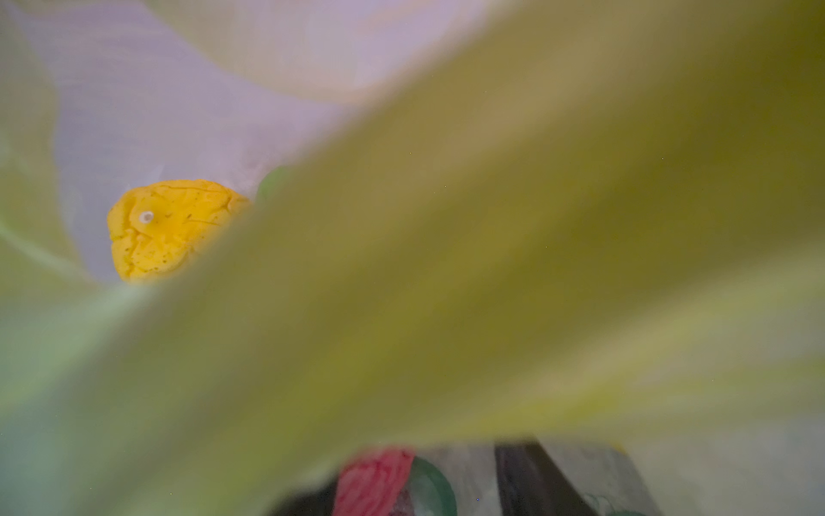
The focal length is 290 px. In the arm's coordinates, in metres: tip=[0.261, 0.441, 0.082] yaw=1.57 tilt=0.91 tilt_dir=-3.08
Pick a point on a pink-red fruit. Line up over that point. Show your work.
Pink-red fruit: pixel (375, 483)
Going straight down, the gripper lands at: (420, 408)
Gap right in the image ≈ -0.015 m
Gap up in the image ≈ -0.021 m
Image right, in the arm's axes = (cos(yaw), sin(yaw)) = (cos(1.57), sin(1.57)) = (0.001, 1.000)
Image up, in the arm's axes = (-sin(yaw), cos(yaw)) = (-1.000, 0.001)
Move = gap right × image right + gap up × image up = -0.015 × (0.001, 1.000) + (-0.021) × (-1.000, 0.001) = (0.021, -0.015) m
New position = tip + move = (0.261, 0.441) + (0.021, -0.015) = (0.282, 0.426) m
Length of the move = √(0.021² + (-0.015)²) = 0.026 m
Lined up before moving (within 0.02 m)? 0.026 ≥ 0.02, so no
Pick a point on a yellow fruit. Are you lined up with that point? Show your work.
Yellow fruit: pixel (169, 228)
Going straight down, the gripper lands at: (420, 408)
Gap right in the image ≈ -0.143 m
Gap up in the image ≈ 0.089 m
Image right, in the arm's axes = (cos(yaw), sin(yaw)) = (cos(1.57), sin(1.57)) = (0.001, 1.000)
Image up, in the arm's axes = (-sin(yaw), cos(yaw)) = (-1.000, 0.001)
Move = gap right × image right + gap up × image up = -0.143 × (0.001, 1.000) + 0.089 × (-1.000, 0.001) = (-0.089, -0.143) m
New position = tip + move = (0.261, 0.441) + (-0.089, -0.143) = (0.172, 0.298) m
Length of the move = √((-0.089)² + (-0.143)²) = 0.168 m
Lined up (within 0.02 m)? 0.168 ≥ 0.02, so no
